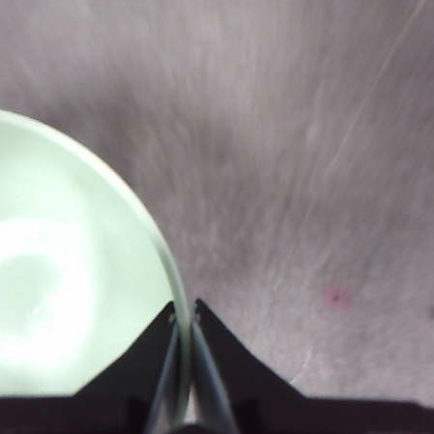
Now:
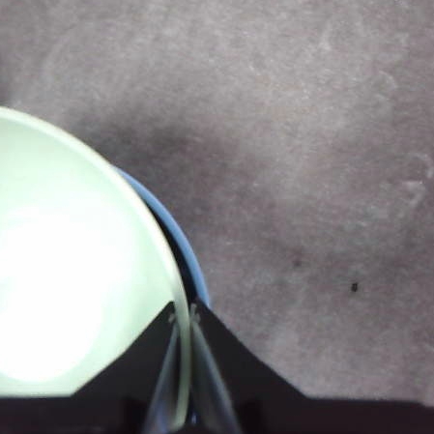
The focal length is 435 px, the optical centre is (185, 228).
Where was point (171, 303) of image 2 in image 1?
on the gripper
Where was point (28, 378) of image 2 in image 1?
out of view
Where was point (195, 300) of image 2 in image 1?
on the gripper
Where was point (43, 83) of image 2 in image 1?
out of view
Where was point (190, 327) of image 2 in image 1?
on the gripper
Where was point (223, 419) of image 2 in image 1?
on the gripper
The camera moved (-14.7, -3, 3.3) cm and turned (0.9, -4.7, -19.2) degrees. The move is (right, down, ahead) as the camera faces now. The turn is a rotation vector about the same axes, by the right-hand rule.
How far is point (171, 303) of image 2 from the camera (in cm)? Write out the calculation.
Same point in image 1: it moves with the camera, so can't triangulate
Depth ≈ 12.4 cm
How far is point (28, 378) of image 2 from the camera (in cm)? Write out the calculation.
Same point in image 1: out of view, so can't triangulate
Depth ≈ 16.7 cm
